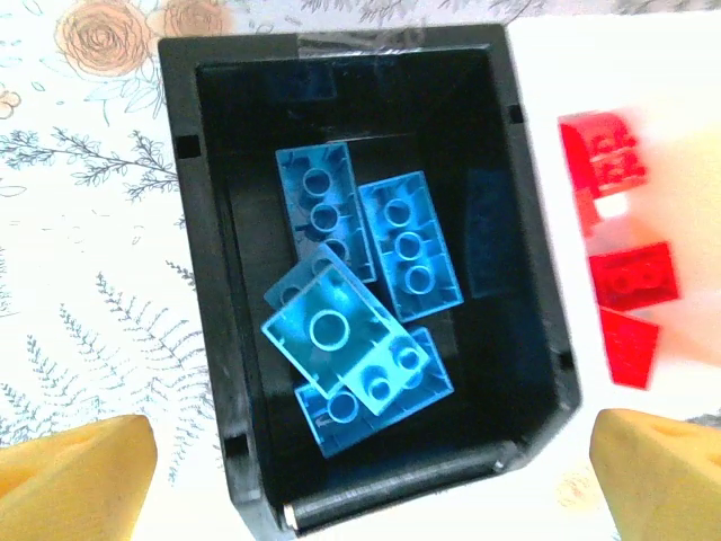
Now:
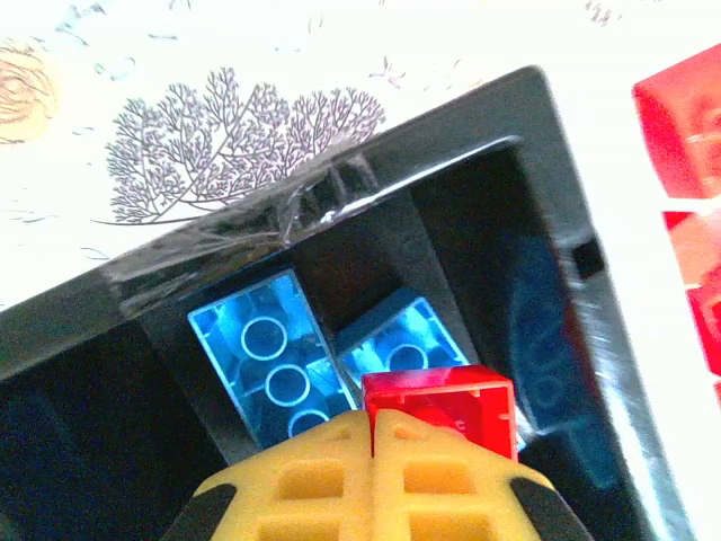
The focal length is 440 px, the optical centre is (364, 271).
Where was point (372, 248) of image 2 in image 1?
[388, 171]
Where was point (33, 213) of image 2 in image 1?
hidden
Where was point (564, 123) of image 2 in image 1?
[511, 50]
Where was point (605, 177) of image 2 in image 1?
[528, 80]
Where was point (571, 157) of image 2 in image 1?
[513, 65]
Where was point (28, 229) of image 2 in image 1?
hidden
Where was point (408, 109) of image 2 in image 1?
hidden
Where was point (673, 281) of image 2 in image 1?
[558, 143]
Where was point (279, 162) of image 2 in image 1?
hidden
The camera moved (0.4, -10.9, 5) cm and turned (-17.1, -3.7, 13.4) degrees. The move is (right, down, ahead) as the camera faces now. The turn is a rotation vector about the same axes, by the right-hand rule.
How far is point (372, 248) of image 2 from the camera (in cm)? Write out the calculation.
Match in image 1: (388, 171)
Lens distortion: small
Corrected for the turn = (388, 171) rotated by (17.1, 3.7, -13.4) degrees = (378, 11)
Parallax in y = 11 - 248 = -237 px
Pixels from centre = 11 - 271 = -260 px
Depth = (focal length × move down - pixels from centre × move ahead) / parallax = (440 × (-10.9) - (-260) × 5) / (-237) = (-4796 - (-1300)) / (-237) = -3496 / (-237) = 14.8 cm
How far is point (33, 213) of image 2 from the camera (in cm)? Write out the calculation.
Match in image 1: hidden, so can't triangulate
Depth ≈ 13.4 cm
